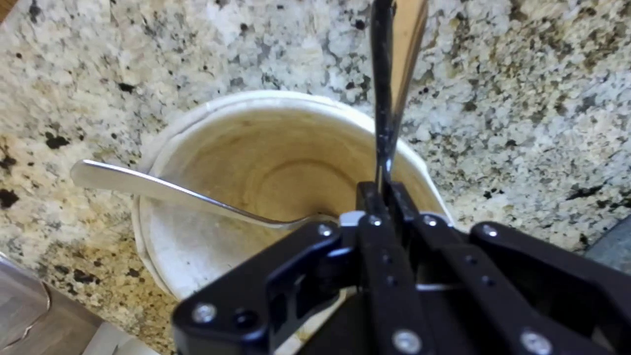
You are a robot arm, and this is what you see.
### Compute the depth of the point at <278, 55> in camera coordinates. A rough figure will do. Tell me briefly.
Roughly 10 inches.

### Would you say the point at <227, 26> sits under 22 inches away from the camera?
yes

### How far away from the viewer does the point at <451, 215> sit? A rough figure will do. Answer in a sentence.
I'd say 12 inches.

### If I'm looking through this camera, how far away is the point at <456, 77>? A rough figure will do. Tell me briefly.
Around 10 inches.

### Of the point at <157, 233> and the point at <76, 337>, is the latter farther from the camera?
yes

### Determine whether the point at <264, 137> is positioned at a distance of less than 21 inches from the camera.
yes

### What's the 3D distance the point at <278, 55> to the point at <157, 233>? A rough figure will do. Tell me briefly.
About 6 inches.

